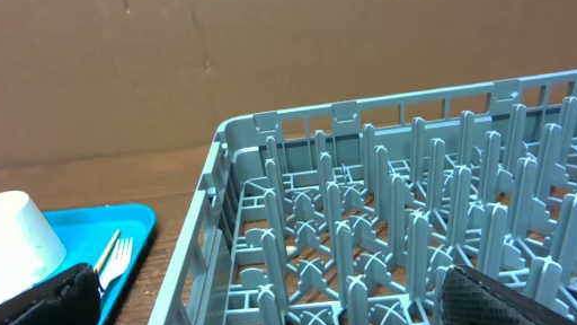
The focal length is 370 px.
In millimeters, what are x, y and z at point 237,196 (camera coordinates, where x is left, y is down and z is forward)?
(62, 41, 439)

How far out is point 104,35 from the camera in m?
0.552

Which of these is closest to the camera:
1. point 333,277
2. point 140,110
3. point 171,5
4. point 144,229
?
point 333,277

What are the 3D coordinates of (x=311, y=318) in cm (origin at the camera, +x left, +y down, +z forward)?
(-1.7, 11.6, 27.6)

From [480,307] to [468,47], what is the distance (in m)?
0.575

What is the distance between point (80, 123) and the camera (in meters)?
0.623

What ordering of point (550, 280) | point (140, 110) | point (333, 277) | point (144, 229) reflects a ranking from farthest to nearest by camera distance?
point (140, 110)
point (144, 229)
point (333, 277)
point (550, 280)

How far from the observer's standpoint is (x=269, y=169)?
1.266 ft

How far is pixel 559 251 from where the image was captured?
0.274 metres

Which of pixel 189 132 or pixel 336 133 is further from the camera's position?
pixel 189 132

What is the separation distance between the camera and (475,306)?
0.084 m

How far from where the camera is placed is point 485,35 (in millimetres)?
557

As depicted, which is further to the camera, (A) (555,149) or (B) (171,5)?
(B) (171,5)

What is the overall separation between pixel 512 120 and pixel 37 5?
2.210ft

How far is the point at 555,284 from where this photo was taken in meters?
0.208

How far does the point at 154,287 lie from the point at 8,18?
49.8 cm

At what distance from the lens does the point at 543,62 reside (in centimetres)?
57.8

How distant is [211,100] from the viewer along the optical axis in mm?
604

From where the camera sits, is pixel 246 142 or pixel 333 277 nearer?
pixel 333 277

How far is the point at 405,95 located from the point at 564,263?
226 millimetres

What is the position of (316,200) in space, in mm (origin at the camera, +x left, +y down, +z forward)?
(-31, 43, 423)

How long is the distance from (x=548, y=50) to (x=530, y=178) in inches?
14.55

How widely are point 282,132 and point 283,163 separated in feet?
0.144
